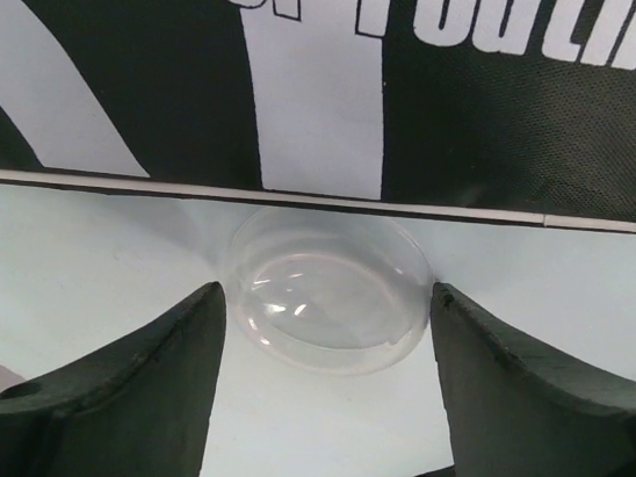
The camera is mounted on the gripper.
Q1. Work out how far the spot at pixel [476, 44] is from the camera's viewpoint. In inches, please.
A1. 3.4 inches

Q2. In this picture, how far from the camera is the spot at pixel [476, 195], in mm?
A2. 107 millimetres

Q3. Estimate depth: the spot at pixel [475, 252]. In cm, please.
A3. 13.5 centimetres

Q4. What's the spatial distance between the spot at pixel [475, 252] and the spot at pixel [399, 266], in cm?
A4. 2.2 centimetres

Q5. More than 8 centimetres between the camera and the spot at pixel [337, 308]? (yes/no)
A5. Yes

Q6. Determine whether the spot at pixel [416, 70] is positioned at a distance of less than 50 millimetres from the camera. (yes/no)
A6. No

